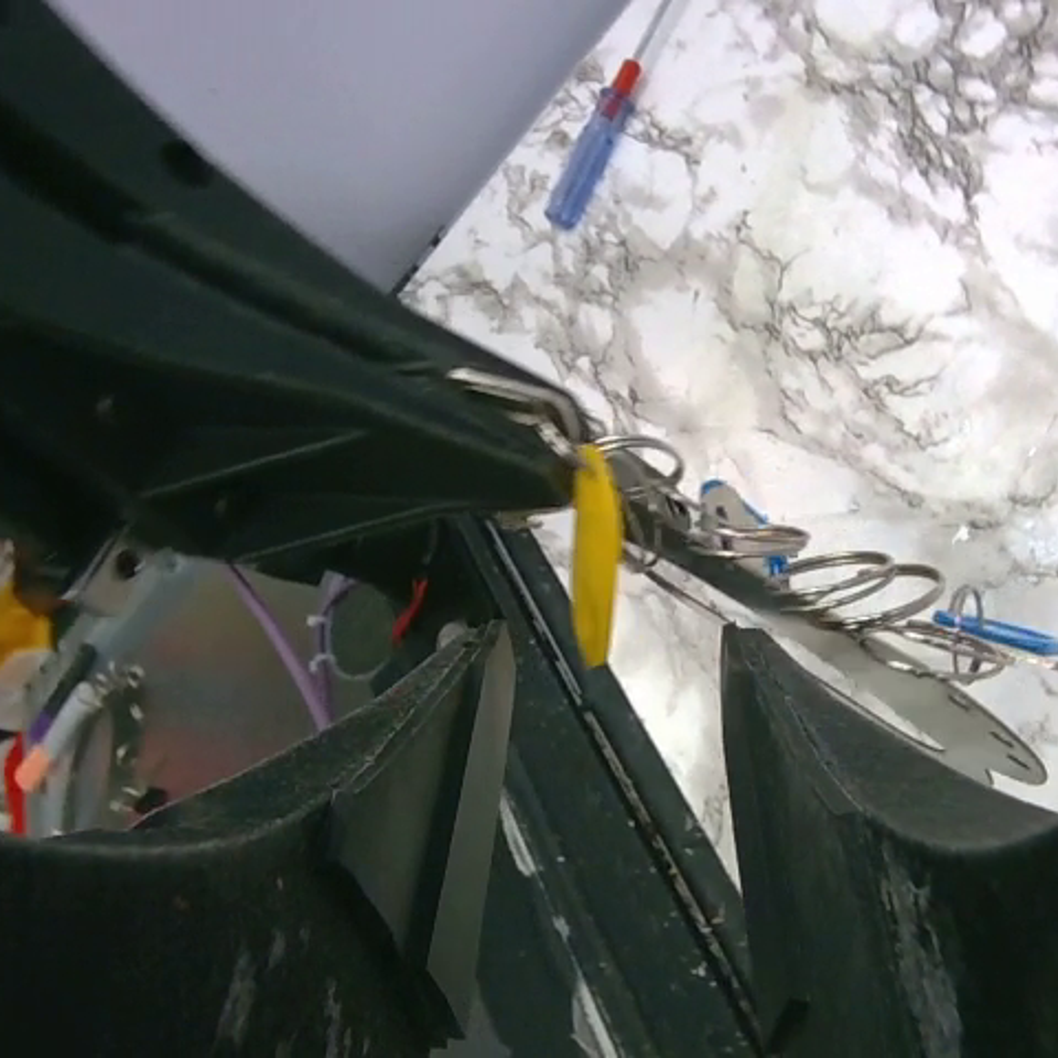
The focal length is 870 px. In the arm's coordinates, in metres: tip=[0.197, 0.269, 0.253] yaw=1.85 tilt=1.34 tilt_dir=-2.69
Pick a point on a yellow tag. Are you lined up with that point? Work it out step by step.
Yellow tag: pixel (598, 556)
Spot straight below the gripper: (1000, 790)
Error right in the picture: about 0.001 m
Error up in the picture: about 0.015 m
Picture right, in the arm's axes = (cos(yaw), sin(yaw)) = (cos(1.85), sin(1.85)) = (-0.276, 0.961)
Picture up, in the arm's axes = (-sin(yaw), cos(yaw)) = (-0.961, -0.276)
Move = error right * picture right + error up * picture up = 0.001 * (-0.276, 0.961) + 0.015 * (-0.961, -0.276) = (-0.015, -0.003) m
Goal = tip + move = (0.197, 0.269) + (-0.015, -0.003) = (0.182, 0.266) m
Length of the move = sqrt((-0.015)^2 + (-0.003)^2) = 0.015 m
Lined up (within 0.02 m)? 0.015 < 0.02, so yes
